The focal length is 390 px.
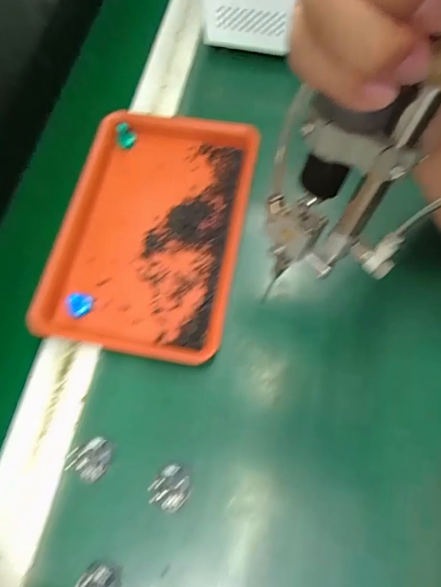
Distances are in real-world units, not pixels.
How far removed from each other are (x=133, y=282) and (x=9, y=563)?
0.225m

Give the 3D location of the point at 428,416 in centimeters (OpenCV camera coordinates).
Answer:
(18.1, 10.8, 34.4)

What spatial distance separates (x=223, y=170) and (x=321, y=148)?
0.226 metres

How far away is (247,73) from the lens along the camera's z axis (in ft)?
1.422

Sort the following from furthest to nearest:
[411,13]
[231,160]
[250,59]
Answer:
[250,59], [231,160], [411,13]

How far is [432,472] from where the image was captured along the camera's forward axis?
323mm

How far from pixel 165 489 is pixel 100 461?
0.053 metres

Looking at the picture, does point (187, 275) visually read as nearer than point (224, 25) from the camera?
Yes

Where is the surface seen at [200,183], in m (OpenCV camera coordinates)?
(-0.020, -0.108, 0.386)

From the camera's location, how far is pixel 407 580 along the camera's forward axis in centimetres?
27.8

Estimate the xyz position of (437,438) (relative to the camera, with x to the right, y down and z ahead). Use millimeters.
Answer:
(185, 124, 335)

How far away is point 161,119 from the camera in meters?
0.391

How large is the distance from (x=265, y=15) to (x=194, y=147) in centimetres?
14.9

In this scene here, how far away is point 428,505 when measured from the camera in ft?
1.013

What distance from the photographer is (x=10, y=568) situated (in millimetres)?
276

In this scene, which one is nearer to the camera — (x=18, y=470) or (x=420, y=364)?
(x=18, y=470)

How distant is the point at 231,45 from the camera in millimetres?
434

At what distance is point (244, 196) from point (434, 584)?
1.089 ft

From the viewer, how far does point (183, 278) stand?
0.349 m

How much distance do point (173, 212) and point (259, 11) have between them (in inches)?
8.70

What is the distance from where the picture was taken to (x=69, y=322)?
0.334 m

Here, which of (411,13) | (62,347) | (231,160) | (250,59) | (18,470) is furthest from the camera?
(250,59)

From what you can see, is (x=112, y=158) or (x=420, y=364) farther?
(x=112, y=158)
